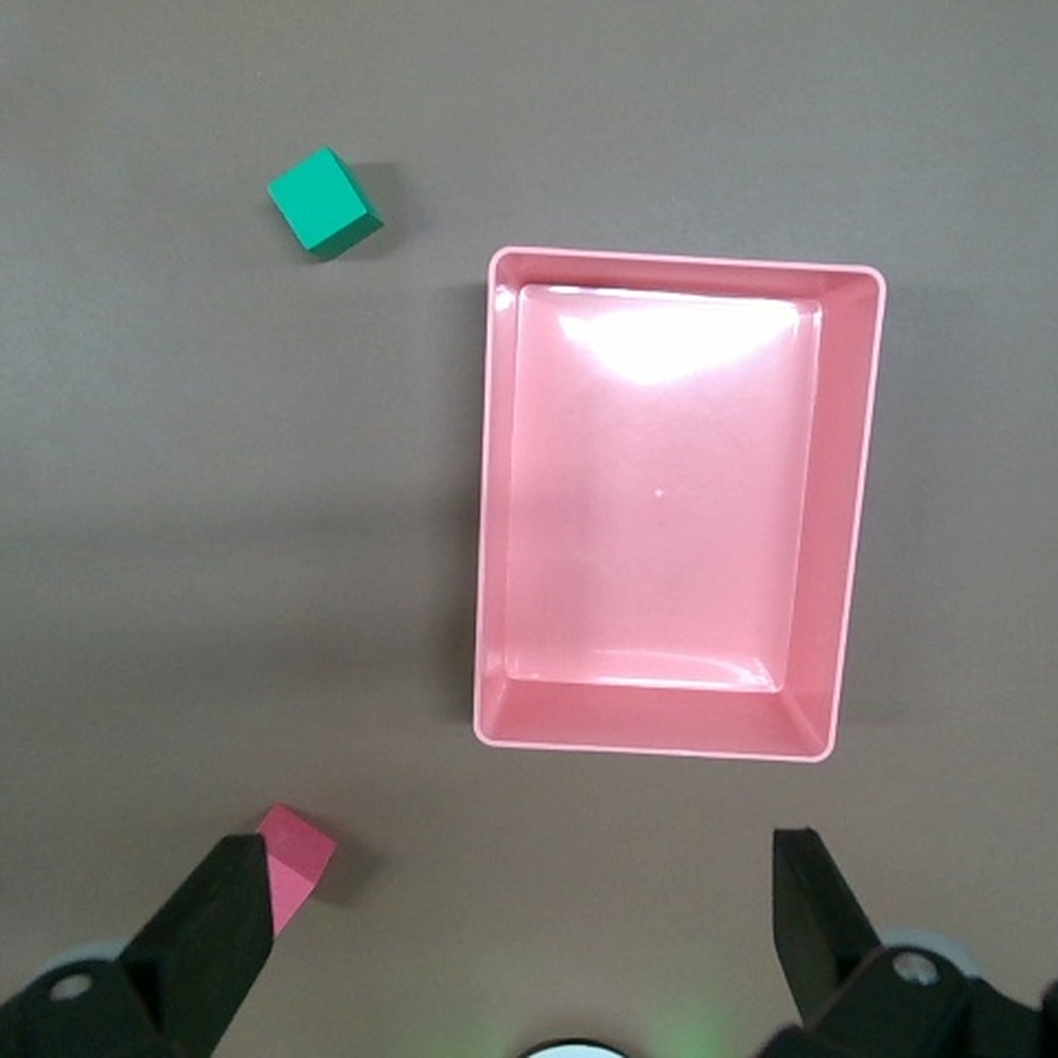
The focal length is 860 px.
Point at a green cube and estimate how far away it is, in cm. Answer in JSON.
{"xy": [320, 199], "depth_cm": 55.7}
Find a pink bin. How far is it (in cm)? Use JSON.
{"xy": [677, 402], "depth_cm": 62.4}
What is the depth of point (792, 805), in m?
0.686
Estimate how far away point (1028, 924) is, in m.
0.704
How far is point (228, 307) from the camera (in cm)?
61.6
